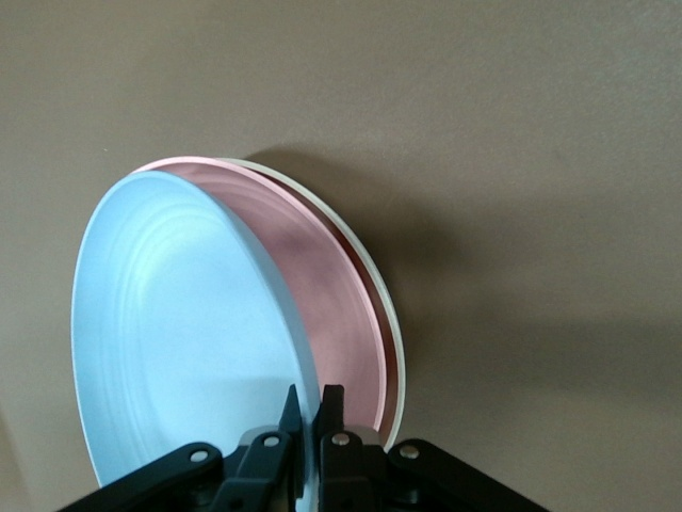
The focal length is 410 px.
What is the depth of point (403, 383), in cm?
19.3
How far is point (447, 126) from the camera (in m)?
0.179
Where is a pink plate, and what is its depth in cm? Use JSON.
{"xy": [333, 277], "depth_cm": 20.1}
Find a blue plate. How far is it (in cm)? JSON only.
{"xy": [190, 344], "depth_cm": 21.4}
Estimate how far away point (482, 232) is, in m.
0.181
